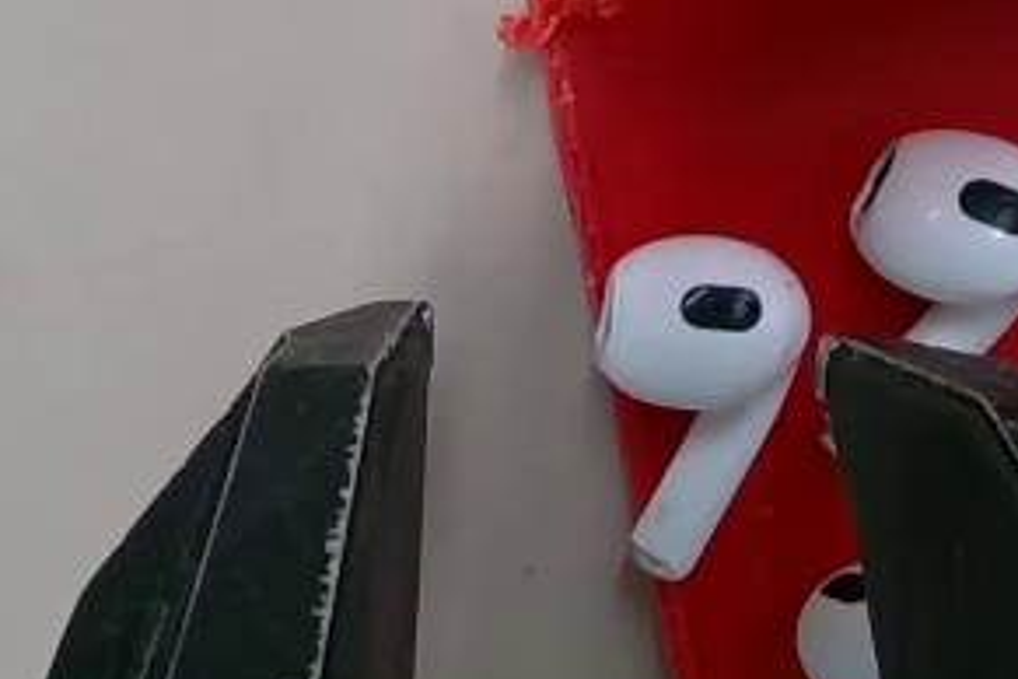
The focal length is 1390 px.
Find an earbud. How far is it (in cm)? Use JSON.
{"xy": [708, 320], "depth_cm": 10.6}
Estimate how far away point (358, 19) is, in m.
0.11
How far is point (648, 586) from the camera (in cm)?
11.9
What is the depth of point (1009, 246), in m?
0.11
